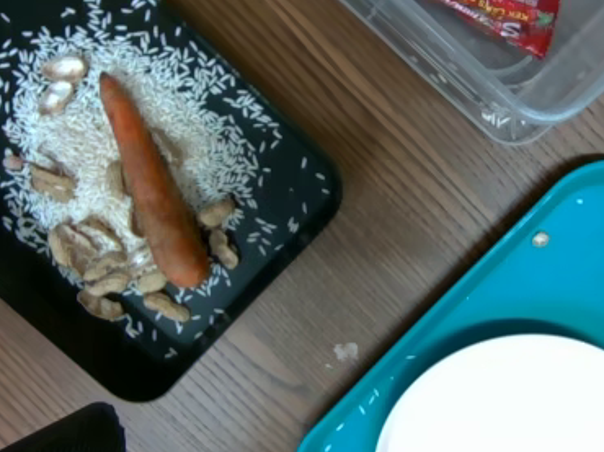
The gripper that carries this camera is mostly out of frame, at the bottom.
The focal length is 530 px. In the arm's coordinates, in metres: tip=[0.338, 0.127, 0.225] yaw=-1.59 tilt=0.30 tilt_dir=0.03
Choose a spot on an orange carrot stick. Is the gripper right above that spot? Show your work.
Orange carrot stick: at (167, 219)
Spot straight below the gripper: (382, 243)
Offset right in the picture ~ -0.122 m
Offset up in the picture ~ 0.016 m
Picture right, in the arm's axes = (cos(yaw), sin(yaw)) = (cos(-1.59), sin(-1.59)) = (-0.019, -1.000)
Picture up, in the arm's axes = (-sin(yaw), cos(yaw)) = (1.000, -0.019)
Move = offset right * picture right + offset up * picture up = -0.122 * (-0.019, -1.000) + 0.016 * (1.000, -0.019) = (0.018, 0.122) m
Target = tip + move = (0.338, 0.127) + (0.018, 0.122) = (0.356, 0.249) m
Distance to move = sqrt(0.018**2 + 0.122**2) = 0.123 m
Lined up (within 0.02 m)? 0.123 >= 0.02, so no
